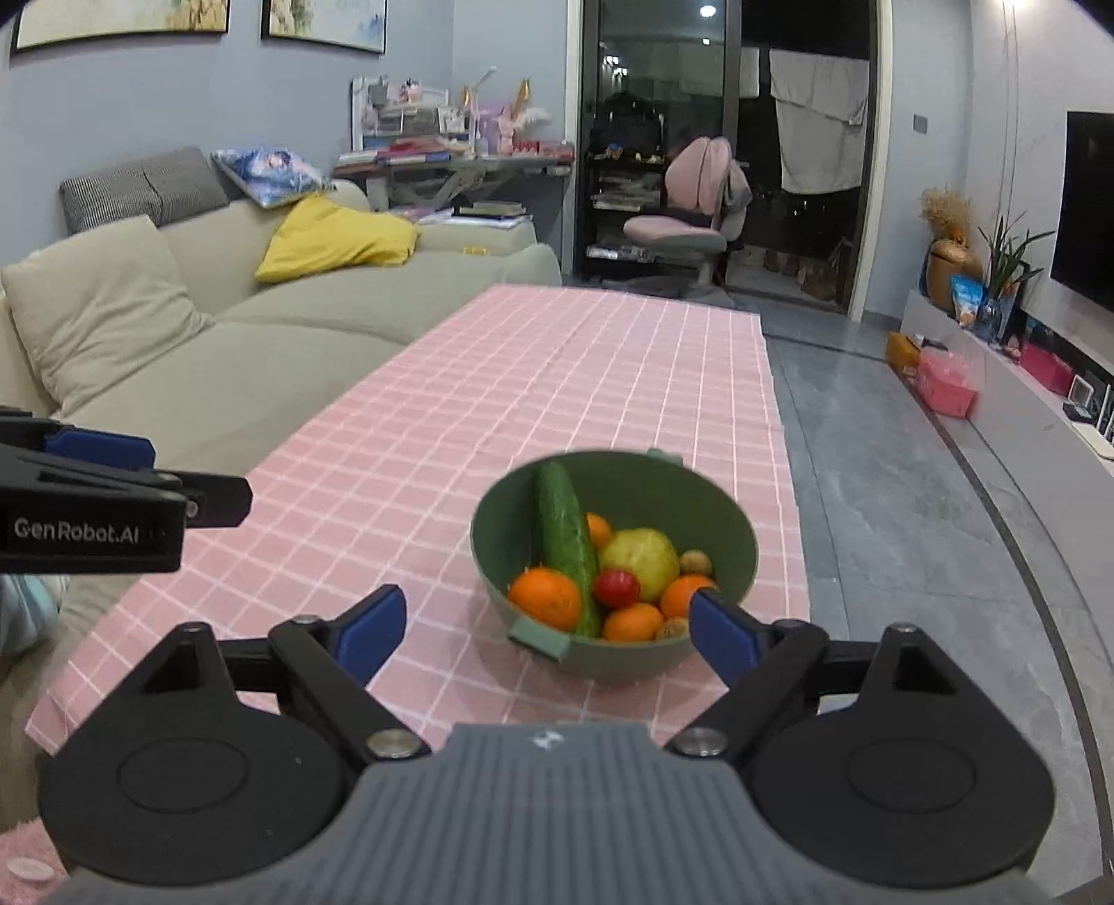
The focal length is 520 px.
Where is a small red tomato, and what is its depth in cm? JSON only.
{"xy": [617, 589], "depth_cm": 32.1}
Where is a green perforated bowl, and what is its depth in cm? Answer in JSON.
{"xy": [632, 488], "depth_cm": 41.8}
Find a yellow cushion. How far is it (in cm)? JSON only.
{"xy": [319, 237], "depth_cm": 123.7}
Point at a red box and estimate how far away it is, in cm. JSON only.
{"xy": [945, 388], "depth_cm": 152.0}
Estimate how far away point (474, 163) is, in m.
1.591
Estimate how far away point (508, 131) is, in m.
2.286
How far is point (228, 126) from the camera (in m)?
1.132
